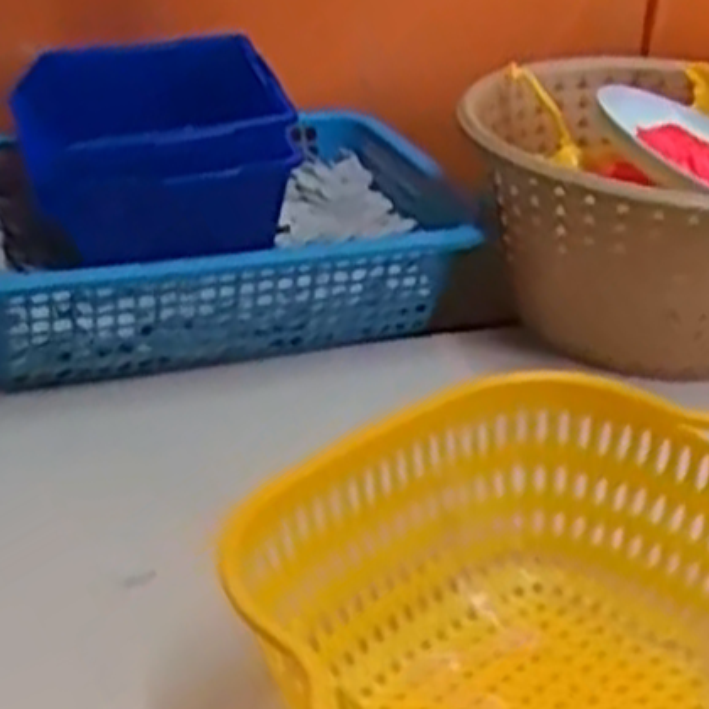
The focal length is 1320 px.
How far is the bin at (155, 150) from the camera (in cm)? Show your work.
Edge pixels: (19, 151), (299, 151)
Physical size ≈ 14.7 cm
Size in pixels = 299 - 19 = 280 px
Depth = focal length × physical size / size in pixels = 1320 × 14.7 / 280 = 69.3 cm
